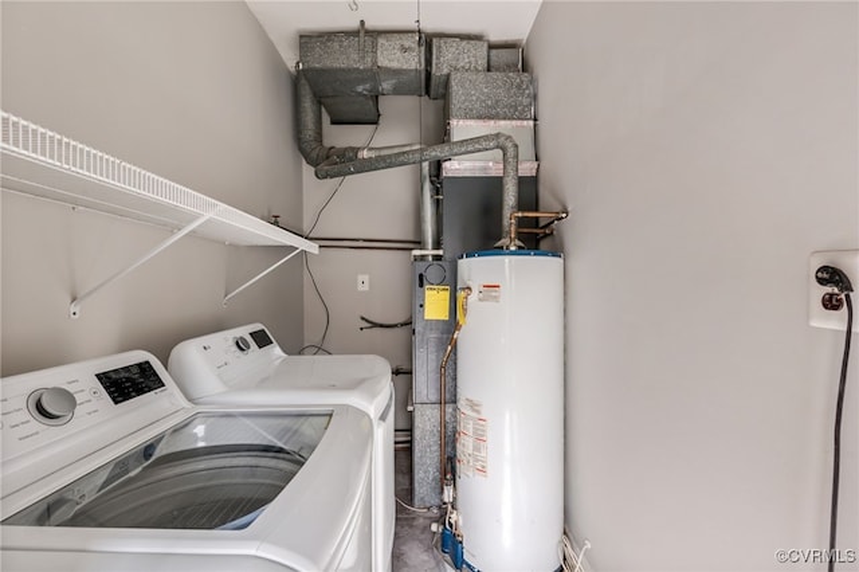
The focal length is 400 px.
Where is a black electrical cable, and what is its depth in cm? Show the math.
Location: (306, 265)
Endpoints: (314, 353), (379, 120)
Apparent span = √((379 - 314)² + (353 - 120)²) = 242 px
Real span ≈ 157.4 cm
Distance = focal length × real span / apparent span = 400 × 157.4 / 242 = 260.2 cm
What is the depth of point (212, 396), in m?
1.239
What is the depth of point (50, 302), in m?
1.028
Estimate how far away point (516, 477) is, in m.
1.491
